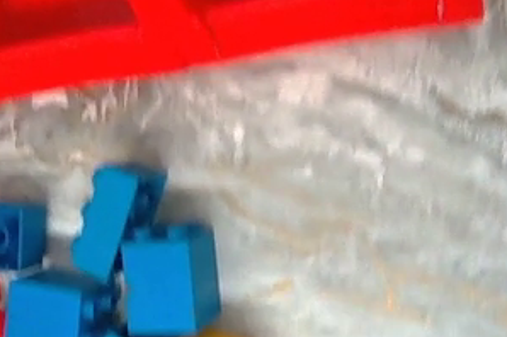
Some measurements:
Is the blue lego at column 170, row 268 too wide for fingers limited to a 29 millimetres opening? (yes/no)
yes

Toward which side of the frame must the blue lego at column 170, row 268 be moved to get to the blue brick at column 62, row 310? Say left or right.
left

